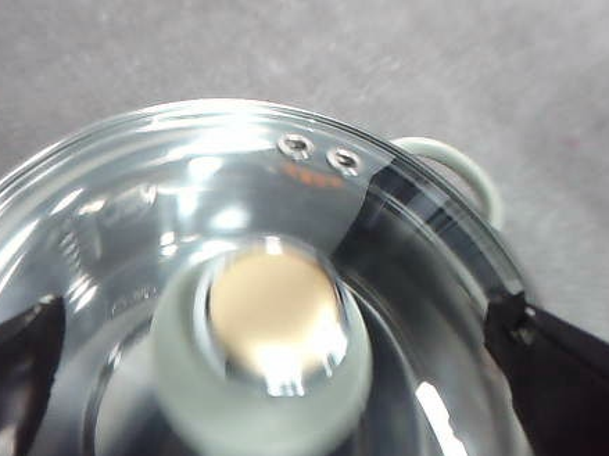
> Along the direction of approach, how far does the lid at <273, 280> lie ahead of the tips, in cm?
5.5 cm.
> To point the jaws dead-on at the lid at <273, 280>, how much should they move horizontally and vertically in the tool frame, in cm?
Left: 0.2 cm, down: 2.2 cm.
